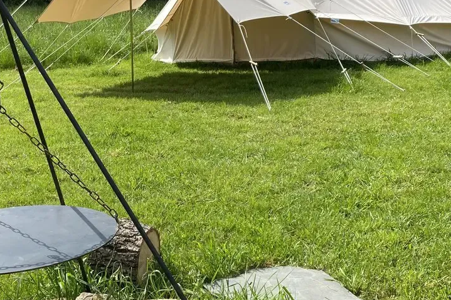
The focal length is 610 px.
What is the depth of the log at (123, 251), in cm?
271.7
